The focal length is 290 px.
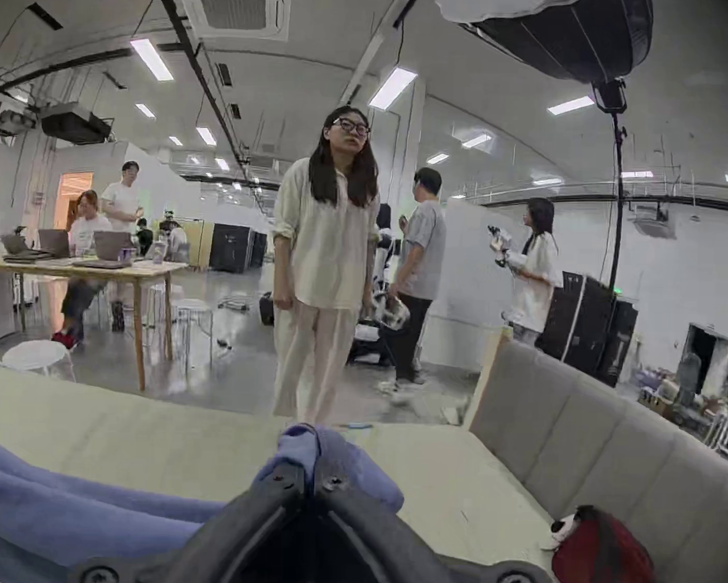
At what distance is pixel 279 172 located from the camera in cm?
756.8

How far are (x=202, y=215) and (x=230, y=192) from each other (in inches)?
38.29

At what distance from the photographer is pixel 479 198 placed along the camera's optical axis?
708.3 cm

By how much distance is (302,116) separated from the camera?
6.369 m

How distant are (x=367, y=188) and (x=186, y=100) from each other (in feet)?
21.900

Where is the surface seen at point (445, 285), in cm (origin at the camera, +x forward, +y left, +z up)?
(290.7, -81.9, 7.7)

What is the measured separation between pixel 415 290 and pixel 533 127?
6134 mm

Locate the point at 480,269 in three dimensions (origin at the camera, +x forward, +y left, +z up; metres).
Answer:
(2.922, -1.206, 0.247)

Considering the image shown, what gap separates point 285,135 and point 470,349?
22.692 feet

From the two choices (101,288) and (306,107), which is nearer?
(101,288)

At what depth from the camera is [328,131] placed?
1.149 meters

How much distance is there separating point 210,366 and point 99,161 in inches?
245.89

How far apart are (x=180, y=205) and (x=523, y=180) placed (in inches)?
361.56

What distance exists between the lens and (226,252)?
22.512 ft

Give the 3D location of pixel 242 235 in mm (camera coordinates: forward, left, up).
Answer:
(6995, 3028, 1499)

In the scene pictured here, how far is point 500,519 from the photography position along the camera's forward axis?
0.502 meters

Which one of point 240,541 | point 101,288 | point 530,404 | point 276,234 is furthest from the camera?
point 101,288

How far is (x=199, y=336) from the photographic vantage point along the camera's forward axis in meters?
2.517

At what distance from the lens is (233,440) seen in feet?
1.999

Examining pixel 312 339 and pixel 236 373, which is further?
pixel 236 373

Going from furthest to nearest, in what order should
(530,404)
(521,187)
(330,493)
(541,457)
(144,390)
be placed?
(521,187) → (144,390) → (530,404) → (541,457) → (330,493)

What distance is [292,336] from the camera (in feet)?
3.992
